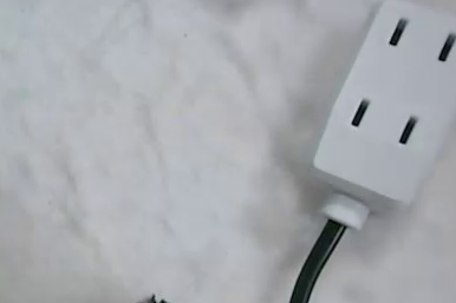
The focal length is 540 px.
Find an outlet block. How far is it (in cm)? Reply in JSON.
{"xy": [397, 100], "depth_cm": 12.1}
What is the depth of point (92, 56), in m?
0.162
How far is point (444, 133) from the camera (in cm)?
11.8
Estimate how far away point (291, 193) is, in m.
0.142
